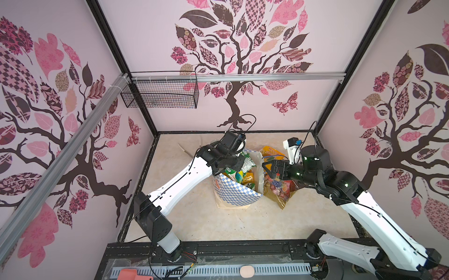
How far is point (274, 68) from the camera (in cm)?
92.8
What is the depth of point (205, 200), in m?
0.930
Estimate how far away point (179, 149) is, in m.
1.129
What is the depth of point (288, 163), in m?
0.571
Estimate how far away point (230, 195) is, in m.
0.775
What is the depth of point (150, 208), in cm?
48.5
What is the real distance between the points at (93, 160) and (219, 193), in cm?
55.9
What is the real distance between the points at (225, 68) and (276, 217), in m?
0.830
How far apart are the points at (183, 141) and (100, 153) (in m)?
0.515
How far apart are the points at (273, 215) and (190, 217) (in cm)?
42.3
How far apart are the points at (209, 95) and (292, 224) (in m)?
0.859
